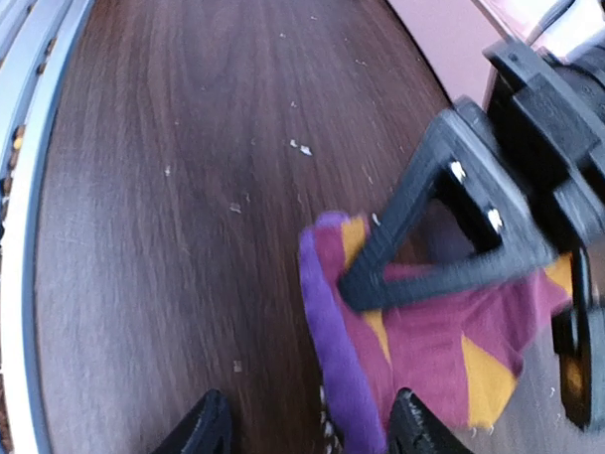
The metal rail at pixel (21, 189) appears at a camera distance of 105 mm.
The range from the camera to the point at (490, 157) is 100 mm.
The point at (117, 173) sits 127 mm from the camera.
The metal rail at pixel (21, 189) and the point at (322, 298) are 135 mm apart.
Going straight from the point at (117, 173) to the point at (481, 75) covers 264 mm.
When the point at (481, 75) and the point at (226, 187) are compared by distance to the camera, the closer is the point at (226, 187).
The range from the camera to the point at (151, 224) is 124 mm.
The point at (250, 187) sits 149 mm from the camera.
